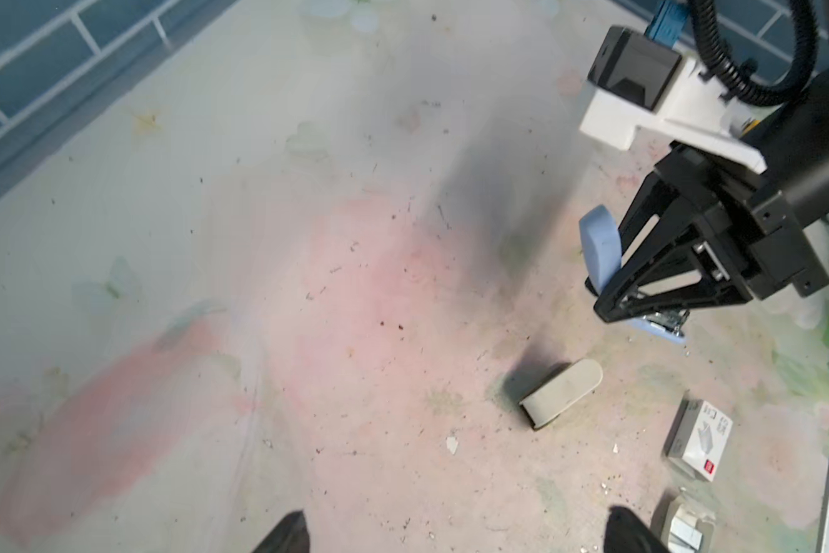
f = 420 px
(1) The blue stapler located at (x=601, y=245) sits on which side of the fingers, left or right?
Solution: right
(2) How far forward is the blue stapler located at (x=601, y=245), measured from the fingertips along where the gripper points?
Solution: 6.1 inches
